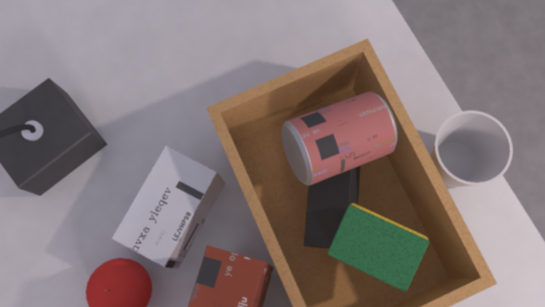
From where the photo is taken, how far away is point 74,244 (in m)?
0.68

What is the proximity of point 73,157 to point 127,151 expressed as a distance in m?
0.07

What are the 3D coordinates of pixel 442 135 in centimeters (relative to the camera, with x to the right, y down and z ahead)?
(21.2, -2.2, 64.6)

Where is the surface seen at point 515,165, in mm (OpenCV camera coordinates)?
(718, 35, 1519)

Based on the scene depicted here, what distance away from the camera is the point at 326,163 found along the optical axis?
21.34 inches

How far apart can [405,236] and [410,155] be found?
9.5cm

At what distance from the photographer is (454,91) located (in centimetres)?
158.5

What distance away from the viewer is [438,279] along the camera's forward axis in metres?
0.64

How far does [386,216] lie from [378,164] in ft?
0.22

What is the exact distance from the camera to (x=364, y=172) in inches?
26.73

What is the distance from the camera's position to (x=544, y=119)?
5.080 ft

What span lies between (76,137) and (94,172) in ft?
0.22

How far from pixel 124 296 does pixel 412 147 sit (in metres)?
0.36

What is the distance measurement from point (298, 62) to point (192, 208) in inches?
10.04

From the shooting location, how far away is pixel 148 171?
69.8 cm

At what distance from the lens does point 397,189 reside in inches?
26.43

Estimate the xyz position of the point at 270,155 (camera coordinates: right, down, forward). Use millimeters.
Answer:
(-3, 2, 692)

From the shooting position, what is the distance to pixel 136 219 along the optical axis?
0.61 m
